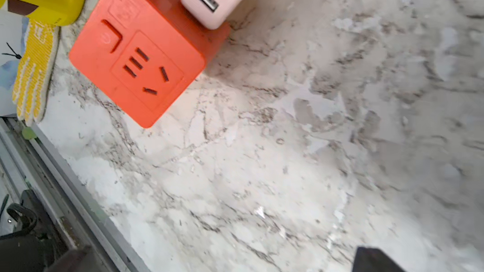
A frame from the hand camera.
Which half, bottom or top, does the red cube seen at 140,51 occupy after the frame is given a three-quarter turn anticlockwise?
A: top
B: bottom
Answer: A: top
If this photo were mirrored horizontally, on which side of the red cube seen at 140,51 would the gripper appear, right or left?
A: left
B: right
Answer: A: left
